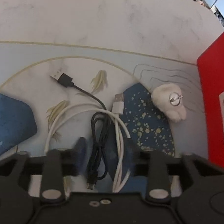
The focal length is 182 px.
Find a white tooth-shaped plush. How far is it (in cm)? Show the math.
Pixel: (171, 104)
Opposite edges: (164, 84), (172, 121)
Span in the image = √((172 - 164)² + (121 - 84)²) = 38 px
Real span ≈ 4.7 cm
Distance = focal length · real span / span in the image = 182 · 4.7 / 38 = 22.5 cm
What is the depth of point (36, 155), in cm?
17.0
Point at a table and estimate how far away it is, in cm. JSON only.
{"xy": [61, 6], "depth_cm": 26.8}
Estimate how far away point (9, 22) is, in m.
0.229
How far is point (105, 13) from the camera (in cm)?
28.7
